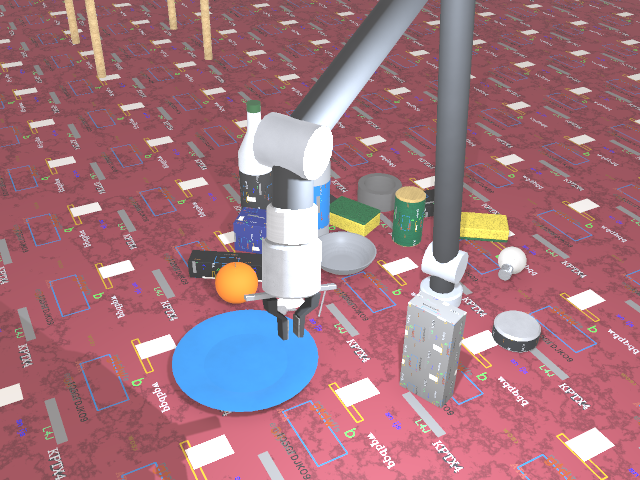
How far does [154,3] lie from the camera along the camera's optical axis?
3087mm

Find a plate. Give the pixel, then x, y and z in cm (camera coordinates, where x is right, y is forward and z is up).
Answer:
[243,362], at (-13.6, 125.9, -21.8)

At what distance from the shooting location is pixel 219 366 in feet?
4.101

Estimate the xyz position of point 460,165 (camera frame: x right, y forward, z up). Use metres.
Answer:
(0.235, 1.183, 0.124)

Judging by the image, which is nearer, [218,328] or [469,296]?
[218,328]

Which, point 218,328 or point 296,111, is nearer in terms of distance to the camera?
point 296,111

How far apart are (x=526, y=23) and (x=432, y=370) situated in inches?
86.08

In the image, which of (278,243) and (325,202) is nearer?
(278,243)

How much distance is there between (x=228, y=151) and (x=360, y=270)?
0.663m

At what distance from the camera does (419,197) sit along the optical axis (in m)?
1.510

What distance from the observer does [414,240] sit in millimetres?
1558

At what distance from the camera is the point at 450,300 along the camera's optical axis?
1.368 meters

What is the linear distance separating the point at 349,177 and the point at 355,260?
37.1cm

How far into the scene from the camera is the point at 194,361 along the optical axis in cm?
125.2

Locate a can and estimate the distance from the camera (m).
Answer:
(408, 216), 1.520 m

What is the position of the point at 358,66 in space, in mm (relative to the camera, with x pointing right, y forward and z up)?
(45, 832, 204)

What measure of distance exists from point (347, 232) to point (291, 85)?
94.2cm

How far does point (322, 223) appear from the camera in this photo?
154.8cm

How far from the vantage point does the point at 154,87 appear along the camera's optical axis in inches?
90.80
